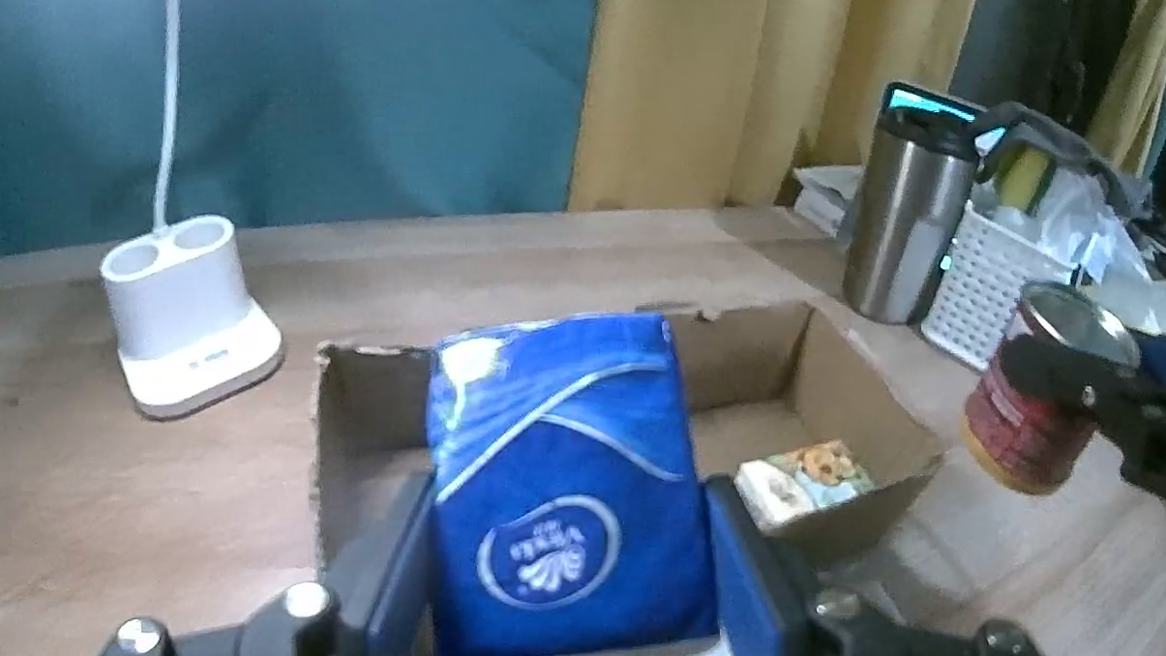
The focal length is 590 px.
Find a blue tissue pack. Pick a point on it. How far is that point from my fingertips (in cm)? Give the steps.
Where the fingertips would meet: at (570, 496), depth ≈ 13.1 cm
Blue tissue pack: at (573, 543), depth ≈ 10.2 cm
Forward = object depth - fingertip depth = 10.2 - 13.1 = -2.9 cm
Right of the fingertips ≈ 0.1 cm
Down from the fingertips ≈ 0.1 cm
Total distance = √(forward² + right² + down²) = √((-2.9)² + 0.1² + 0.1²) = 2.9 cm
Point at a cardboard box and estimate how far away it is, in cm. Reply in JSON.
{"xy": [772, 381], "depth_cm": 33.5}
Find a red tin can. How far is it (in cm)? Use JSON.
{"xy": [1031, 442], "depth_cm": 15.7}
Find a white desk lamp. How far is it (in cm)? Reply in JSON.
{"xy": [196, 289], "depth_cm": 30.2}
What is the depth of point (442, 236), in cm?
49.0
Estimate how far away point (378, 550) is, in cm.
8.9
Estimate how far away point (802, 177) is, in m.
0.597
